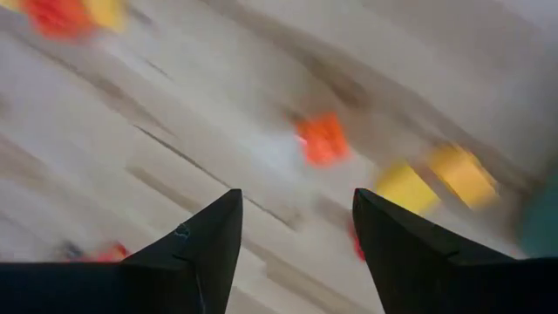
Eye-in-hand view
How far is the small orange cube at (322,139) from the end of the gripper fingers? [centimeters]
10.6

